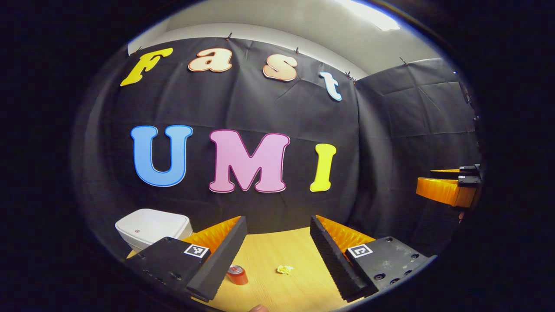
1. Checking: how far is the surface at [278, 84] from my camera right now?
Approximately 25.2 in.
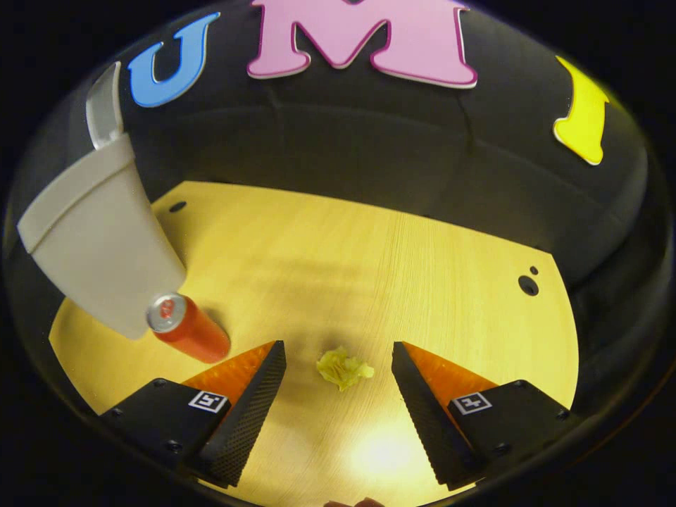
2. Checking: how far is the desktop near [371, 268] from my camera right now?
Approximately 15.6 in.
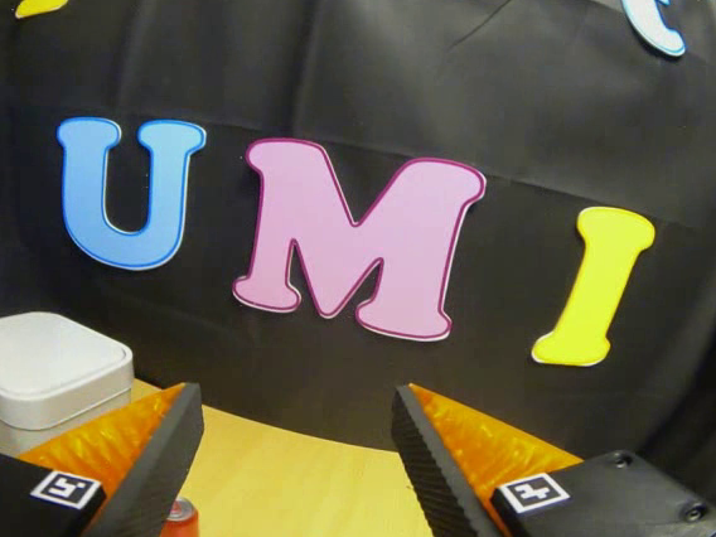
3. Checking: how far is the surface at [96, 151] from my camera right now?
Approximately 23.8 in.
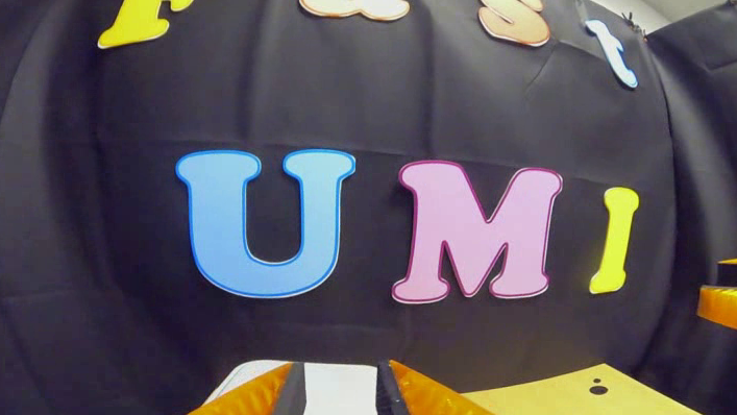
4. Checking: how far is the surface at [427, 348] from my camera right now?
Approximately 26.6 in.
